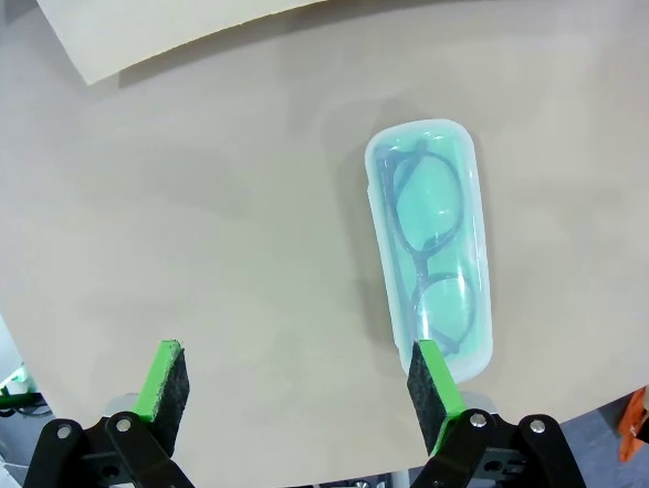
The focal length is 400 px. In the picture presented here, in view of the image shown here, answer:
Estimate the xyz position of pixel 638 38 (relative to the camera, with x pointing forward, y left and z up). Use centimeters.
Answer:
(19.0, -22.0, 14.6)

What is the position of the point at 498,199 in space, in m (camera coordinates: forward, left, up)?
(0.233, -0.109, 0.028)

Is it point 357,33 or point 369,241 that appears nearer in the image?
point 357,33

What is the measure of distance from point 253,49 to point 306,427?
274mm

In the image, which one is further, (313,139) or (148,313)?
(148,313)

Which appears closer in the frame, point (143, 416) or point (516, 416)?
point (143, 416)

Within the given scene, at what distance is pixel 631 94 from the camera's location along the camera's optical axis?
7.99 inches

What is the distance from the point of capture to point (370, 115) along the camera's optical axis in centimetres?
22.5

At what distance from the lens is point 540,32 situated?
0.200m

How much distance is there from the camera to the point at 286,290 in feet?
0.854

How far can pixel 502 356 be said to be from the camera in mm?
266

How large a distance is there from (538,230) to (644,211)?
0.095 m

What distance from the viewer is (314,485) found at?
327mm

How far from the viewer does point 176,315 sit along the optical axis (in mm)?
272

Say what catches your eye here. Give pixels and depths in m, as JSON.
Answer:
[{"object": "mint green case", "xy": [428, 247], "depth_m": 0.227}]

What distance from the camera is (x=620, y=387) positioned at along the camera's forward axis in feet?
0.888

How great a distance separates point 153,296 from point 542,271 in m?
0.274

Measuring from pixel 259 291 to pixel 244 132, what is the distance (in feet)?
0.340
